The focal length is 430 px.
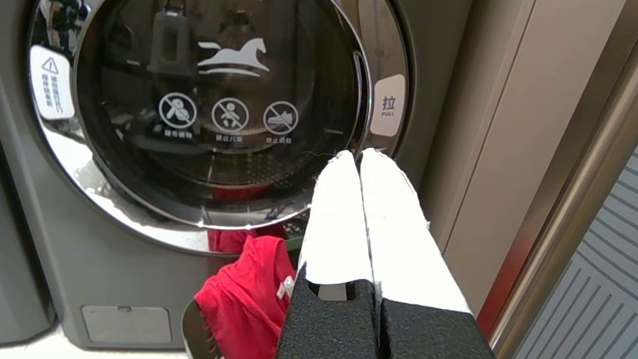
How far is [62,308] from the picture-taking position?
849mm

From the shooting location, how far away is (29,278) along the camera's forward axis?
0.838 meters

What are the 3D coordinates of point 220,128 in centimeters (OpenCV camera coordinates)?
(-15.1, -7.7, 66.1)

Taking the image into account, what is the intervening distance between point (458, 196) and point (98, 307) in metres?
0.717

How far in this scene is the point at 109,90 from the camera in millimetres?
608

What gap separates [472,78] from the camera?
0.697 meters

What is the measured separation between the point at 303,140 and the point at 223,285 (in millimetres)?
264

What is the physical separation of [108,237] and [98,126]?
0.215 meters

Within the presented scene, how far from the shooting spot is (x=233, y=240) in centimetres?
75.5

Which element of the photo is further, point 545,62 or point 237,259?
point 237,259

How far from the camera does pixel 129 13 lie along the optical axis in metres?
0.557

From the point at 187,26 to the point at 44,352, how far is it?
76.2 cm

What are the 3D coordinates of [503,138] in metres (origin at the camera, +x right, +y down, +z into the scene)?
(0.306, -0.069, 0.716)

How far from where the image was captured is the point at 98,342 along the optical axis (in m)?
0.892

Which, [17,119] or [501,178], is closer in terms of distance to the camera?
[17,119]

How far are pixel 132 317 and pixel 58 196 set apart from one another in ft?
0.991

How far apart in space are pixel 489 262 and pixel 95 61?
78.8 centimetres

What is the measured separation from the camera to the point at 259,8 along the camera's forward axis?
0.580 m

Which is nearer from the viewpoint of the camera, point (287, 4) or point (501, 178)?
point (287, 4)

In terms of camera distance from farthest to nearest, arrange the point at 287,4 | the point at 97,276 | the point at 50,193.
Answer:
the point at 97,276, the point at 50,193, the point at 287,4

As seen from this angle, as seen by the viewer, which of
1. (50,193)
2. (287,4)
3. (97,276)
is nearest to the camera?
(287,4)

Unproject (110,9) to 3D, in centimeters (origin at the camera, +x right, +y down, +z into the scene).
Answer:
(-26.6, -21.6, 54.9)

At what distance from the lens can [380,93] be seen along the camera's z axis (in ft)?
2.176
